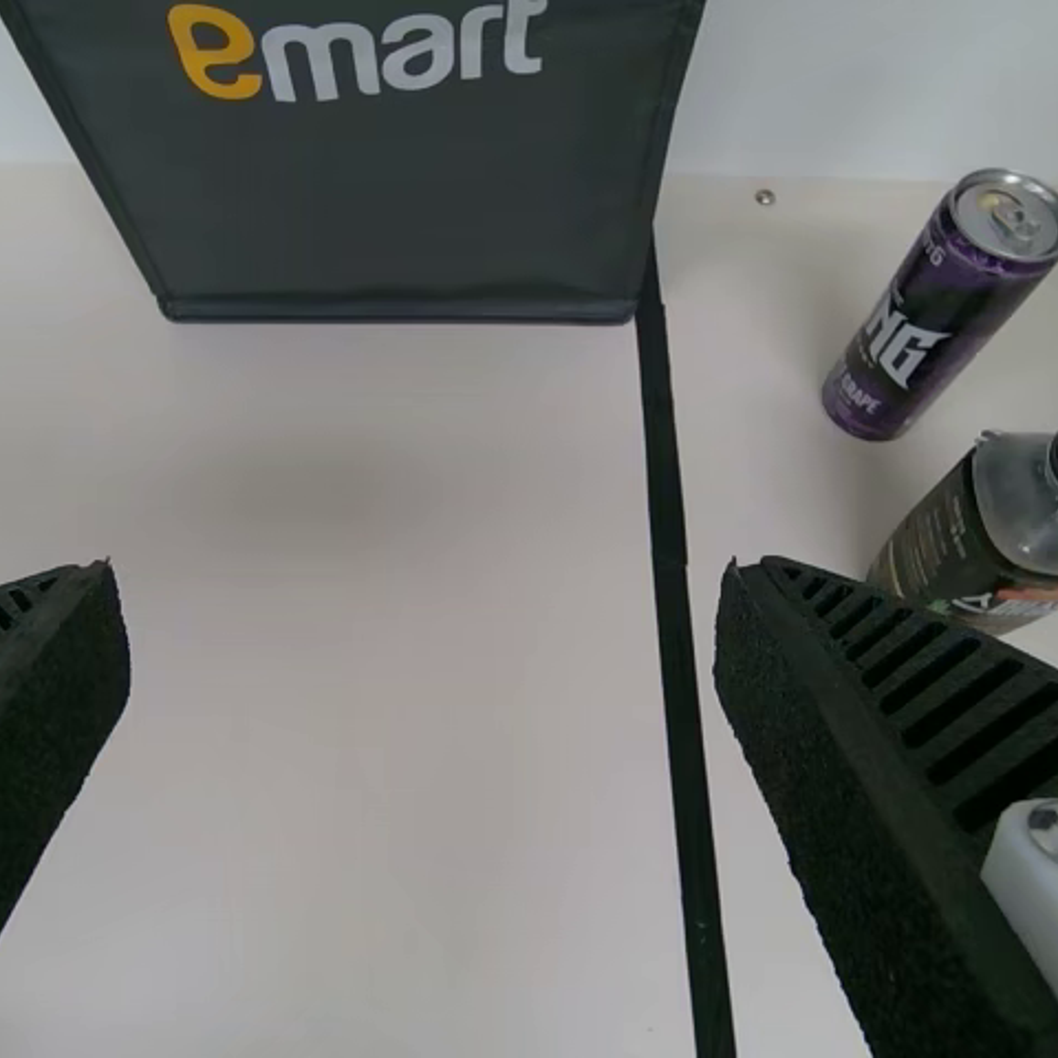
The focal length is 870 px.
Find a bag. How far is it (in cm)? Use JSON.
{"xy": [347, 159], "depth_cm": 40.4}
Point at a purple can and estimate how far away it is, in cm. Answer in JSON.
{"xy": [999, 230], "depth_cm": 37.8}
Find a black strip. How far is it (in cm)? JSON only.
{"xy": [710, 997], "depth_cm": 38.1}
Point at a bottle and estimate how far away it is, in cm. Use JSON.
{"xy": [1034, 523], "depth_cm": 33.8}
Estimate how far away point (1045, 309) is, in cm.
55.0
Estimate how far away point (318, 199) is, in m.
0.429
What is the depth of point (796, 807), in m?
0.083
